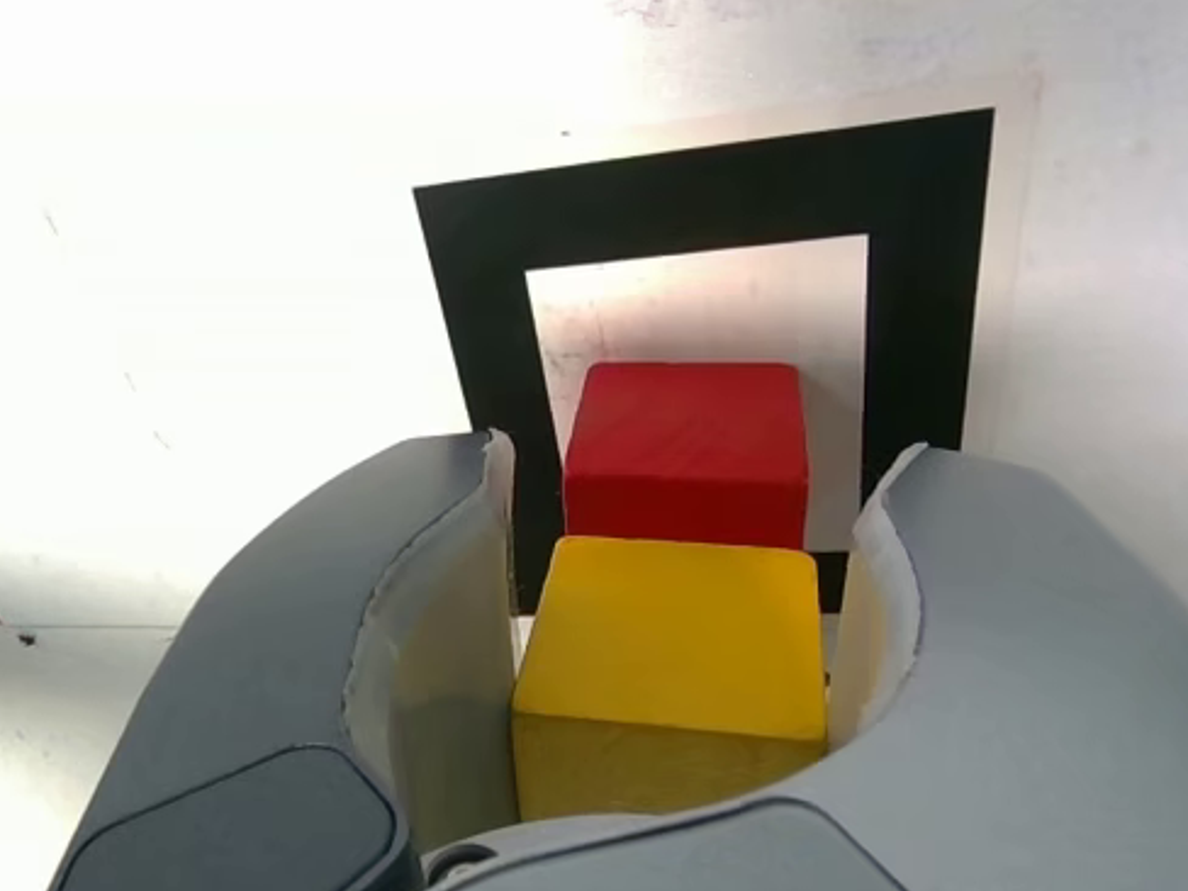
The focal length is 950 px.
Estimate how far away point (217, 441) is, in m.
0.22
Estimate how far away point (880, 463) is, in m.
0.19
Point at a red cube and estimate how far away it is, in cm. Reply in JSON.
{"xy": [687, 449], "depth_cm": 16.2}
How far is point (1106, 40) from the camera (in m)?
0.14
